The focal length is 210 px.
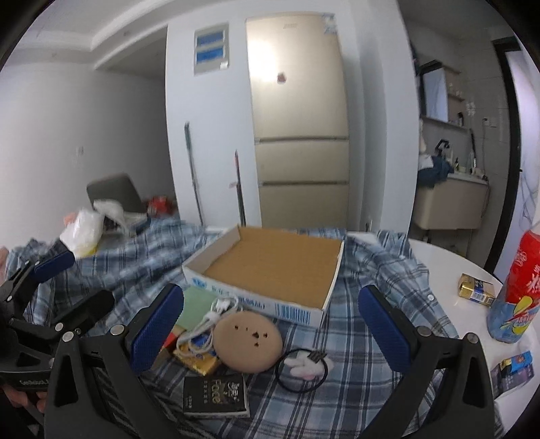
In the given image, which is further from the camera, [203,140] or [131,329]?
[203,140]

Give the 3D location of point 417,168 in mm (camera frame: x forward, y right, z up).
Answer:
(1040, 948, 368)

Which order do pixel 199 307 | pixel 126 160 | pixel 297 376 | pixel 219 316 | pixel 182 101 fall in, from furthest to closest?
pixel 126 160 > pixel 182 101 > pixel 199 307 > pixel 219 316 > pixel 297 376

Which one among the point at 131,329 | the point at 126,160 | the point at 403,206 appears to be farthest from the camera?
the point at 126,160

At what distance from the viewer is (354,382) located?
0.166 m

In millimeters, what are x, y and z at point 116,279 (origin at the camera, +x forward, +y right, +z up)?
(320, -303, -107)

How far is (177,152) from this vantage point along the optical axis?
1.697m

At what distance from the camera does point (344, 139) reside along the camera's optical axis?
1.006 meters

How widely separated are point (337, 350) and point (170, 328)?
21.1 cm

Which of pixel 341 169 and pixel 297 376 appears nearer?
pixel 297 376

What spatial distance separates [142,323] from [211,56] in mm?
1981

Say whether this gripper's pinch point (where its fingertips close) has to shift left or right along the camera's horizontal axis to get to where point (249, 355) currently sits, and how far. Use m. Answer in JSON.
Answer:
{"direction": "left", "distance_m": 0.023}

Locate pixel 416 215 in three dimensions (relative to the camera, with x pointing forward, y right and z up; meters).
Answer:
(1.227, 1.071, 0.072)

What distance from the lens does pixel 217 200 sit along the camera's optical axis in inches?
72.04

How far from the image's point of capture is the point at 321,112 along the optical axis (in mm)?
965

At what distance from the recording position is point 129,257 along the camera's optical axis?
1.273 ft

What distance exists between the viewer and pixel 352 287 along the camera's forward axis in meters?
0.317

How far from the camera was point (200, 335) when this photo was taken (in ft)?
0.734

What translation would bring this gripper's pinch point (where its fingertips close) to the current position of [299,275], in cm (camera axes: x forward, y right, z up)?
(23.0, 5.3, -5.1)

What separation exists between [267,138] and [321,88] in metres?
0.413

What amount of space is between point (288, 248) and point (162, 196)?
3.422m

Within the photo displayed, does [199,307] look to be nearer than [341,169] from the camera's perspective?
Yes

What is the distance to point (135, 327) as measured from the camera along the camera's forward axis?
65 millimetres

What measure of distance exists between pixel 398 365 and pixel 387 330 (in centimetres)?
1.8

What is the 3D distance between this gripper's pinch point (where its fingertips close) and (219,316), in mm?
146

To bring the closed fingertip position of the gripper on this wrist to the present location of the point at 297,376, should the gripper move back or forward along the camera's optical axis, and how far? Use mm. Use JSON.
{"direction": "forward", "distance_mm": 37}

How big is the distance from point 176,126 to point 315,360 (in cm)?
196.8
